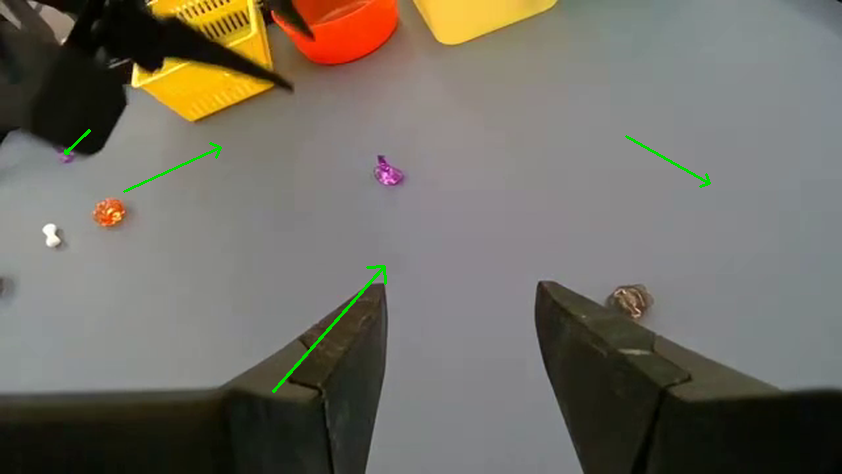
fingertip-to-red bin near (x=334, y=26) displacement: Left by 3.2 inches; up by 3.7 inches; forward by 11.8 inches
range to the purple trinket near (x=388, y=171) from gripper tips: 8.0 inches
